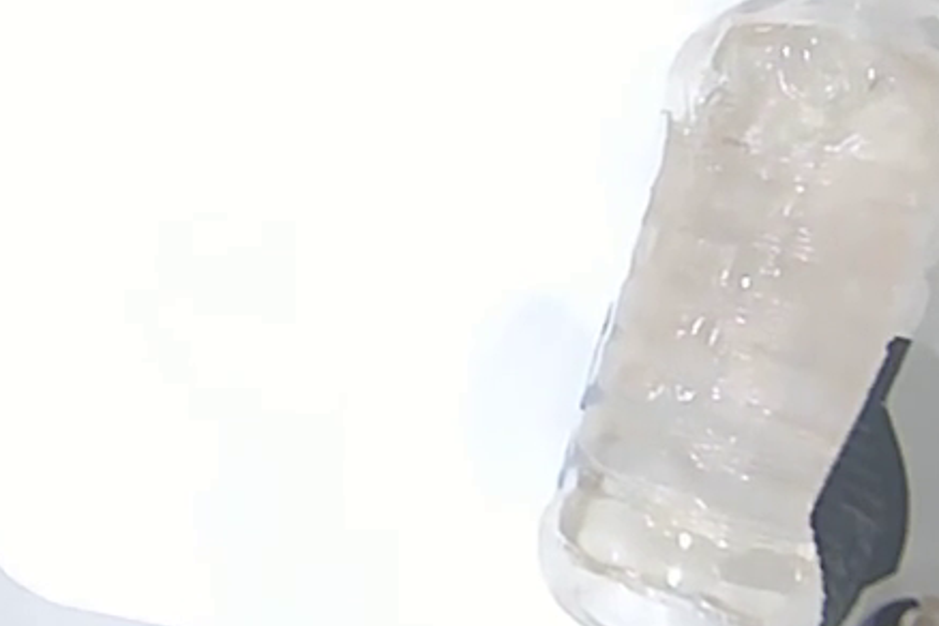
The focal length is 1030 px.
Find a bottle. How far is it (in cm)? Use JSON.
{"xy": [822, 112], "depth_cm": 19.9}
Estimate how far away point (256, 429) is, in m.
0.310
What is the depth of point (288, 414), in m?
0.306
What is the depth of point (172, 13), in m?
0.305
